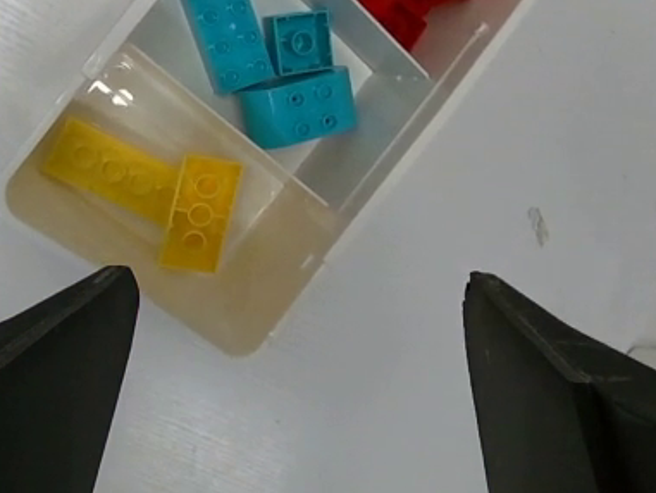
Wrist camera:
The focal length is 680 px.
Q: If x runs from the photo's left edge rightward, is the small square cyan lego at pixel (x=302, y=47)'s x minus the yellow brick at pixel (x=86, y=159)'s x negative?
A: no
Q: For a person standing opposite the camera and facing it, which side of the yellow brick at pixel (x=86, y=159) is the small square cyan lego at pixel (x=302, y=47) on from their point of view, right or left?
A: left
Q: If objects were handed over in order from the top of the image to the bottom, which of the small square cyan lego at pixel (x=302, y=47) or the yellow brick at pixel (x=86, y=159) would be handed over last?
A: the yellow brick
